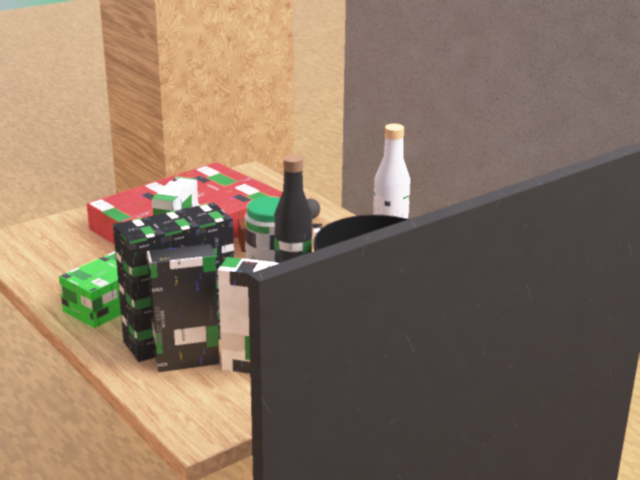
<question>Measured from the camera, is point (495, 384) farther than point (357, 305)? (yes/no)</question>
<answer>yes</answer>
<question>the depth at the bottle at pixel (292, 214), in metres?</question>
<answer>1.57 m</answer>
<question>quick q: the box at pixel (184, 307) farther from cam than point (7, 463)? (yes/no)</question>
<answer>no</answer>
